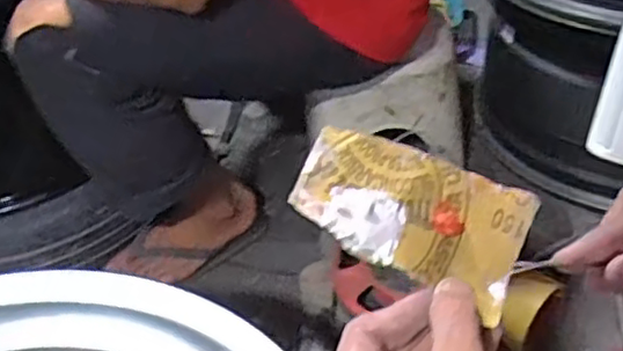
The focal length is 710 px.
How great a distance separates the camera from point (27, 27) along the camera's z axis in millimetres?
691

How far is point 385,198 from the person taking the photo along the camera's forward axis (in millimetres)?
345

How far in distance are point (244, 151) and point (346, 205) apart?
86.0 centimetres

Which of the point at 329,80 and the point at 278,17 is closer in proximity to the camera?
the point at 278,17

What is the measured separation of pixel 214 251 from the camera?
100.5cm

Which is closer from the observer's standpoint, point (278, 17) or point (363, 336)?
point (363, 336)

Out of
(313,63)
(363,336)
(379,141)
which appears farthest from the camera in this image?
(313,63)

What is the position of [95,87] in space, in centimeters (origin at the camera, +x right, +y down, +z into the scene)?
(-22.8, -9.3, 73.9)

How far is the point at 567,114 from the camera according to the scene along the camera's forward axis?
3.270ft

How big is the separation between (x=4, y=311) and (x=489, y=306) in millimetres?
376

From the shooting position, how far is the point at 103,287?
0.556 metres

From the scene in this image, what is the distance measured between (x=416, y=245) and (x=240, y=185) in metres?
0.698

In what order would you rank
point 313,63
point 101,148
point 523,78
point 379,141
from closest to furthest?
point 379,141 → point 101,148 → point 313,63 → point 523,78

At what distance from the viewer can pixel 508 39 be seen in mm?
1052

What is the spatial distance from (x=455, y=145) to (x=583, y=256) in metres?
0.689

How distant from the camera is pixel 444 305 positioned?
12.22 inches

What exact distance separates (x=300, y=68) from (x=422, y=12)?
0.172m

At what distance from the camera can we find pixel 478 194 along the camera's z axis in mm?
361

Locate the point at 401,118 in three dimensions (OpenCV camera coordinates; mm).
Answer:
(126, -80, 999)

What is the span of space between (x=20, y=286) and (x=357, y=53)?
0.487 meters

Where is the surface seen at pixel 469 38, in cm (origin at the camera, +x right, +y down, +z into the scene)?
(30.3, -26.2, 136.9)

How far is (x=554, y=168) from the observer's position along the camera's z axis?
1059 mm

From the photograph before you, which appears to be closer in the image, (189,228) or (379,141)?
(379,141)
